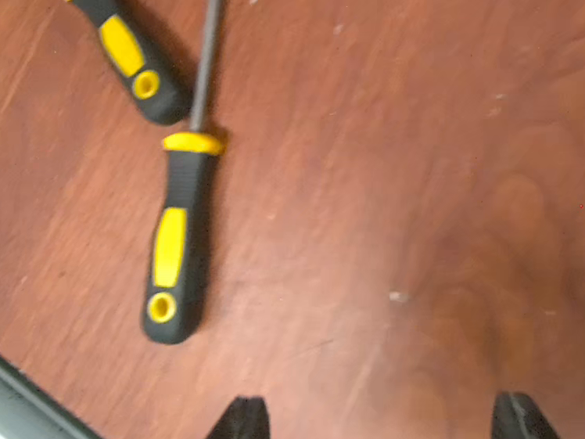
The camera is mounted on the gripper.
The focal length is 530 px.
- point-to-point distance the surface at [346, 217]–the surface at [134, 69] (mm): 82
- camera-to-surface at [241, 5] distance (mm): 181
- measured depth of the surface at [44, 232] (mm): 207
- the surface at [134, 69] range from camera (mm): 179
